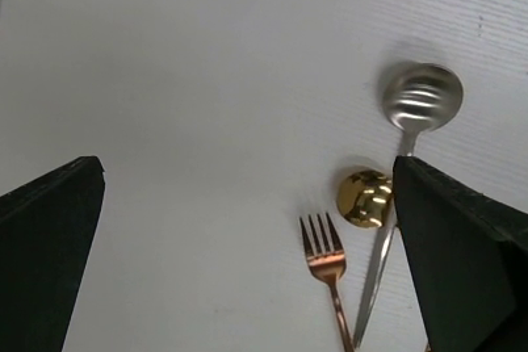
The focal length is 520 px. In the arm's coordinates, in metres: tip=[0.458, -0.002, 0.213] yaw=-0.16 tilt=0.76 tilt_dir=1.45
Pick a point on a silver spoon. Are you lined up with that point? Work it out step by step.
Silver spoon: pixel (422, 97)
Going straight down, the gripper lands at: (266, 98)
Offset right in the image ≈ 0.097 m
Offset up in the image ≈ 0.002 m
Image right, in the arm's axes = (cos(yaw), sin(yaw)) = (cos(-0.16), sin(-0.16)) = (0.987, -0.159)
Image up, in the arm's axes = (-sin(yaw), cos(yaw)) = (0.159, 0.987)
Move = offset right × image right + offset up × image up = 0.097 × (0.987, -0.159) + 0.002 × (0.159, 0.987) = (0.096, -0.013) m
Target = tip + move = (0.458, -0.002) + (0.096, -0.013) = (0.554, -0.015) m
Distance to move = √(0.096² + (-0.013)²) = 0.097 m
Lined up (within 0.02 m)? 0.097 ≥ 0.02, so no
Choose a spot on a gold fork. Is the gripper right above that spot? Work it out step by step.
Gold fork: pixel (326, 260)
Going straight down, the gripper lands at: (266, 98)
Offset right in the image ≈ 0.042 m
Offset up in the image ≈ -0.113 m
Image right, in the arm's axes = (cos(yaw), sin(yaw)) = (cos(-0.16), sin(-0.16)) = (0.987, -0.159)
Image up, in the arm's axes = (-sin(yaw), cos(yaw)) = (0.159, 0.987)
Move = offset right × image right + offset up × image up = 0.042 × (0.987, -0.159) + (-0.113) × (0.159, 0.987) = (0.023, -0.118) m
Target = tip + move = (0.458, -0.002) + (0.023, -0.118) = (0.481, -0.120) m
Distance to move = √(0.023² + (-0.118)²) = 0.120 m
Lined up (within 0.02 m)? 0.120 ≥ 0.02, so no
